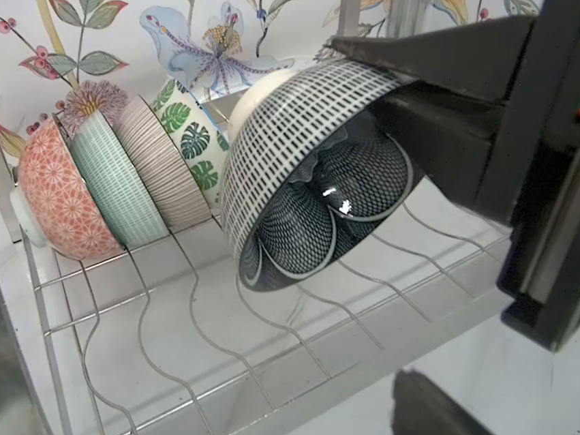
Is distance camera to the spot at [307, 216] smaller than 30 cm? (yes/no) -> Yes.
Is distance camera to the spot at [123, 58] smaller than 20 cm? (yes/no) -> No.
Is distance camera to the spot at [2, 366] smaller than 24 cm? (yes/no) -> Yes.
Is distance camera to the spot at [119, 354] smaller than 70 cm? (yes/no) -> Yes.
Is distance camera to the spot at [60, 166] smaller than 40 cm? (yes/no) -> Yes.
Is distance camera to the spot at [446, 184] smaller than 20 cm? (yes/no) -> Yes.
